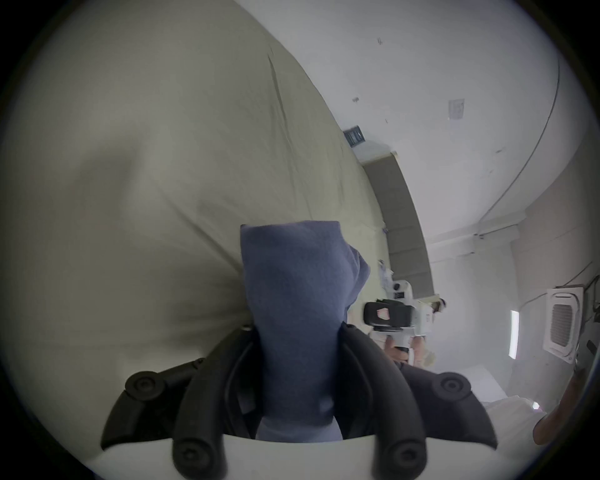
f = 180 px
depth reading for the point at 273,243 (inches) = 4
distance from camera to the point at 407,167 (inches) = 59
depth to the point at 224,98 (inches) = 6
